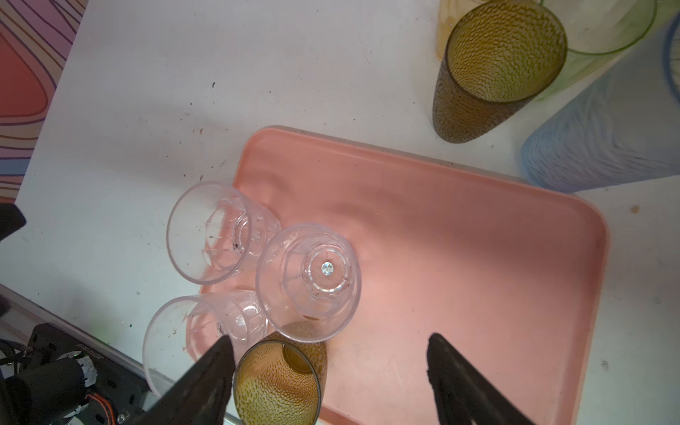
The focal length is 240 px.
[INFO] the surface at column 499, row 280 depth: 24 cm
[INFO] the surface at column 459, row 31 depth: 19 cm
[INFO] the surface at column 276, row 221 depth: 28 cm
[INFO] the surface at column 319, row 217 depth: 28 cm
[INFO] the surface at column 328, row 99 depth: 30 cm
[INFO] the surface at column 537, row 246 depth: 23 cm
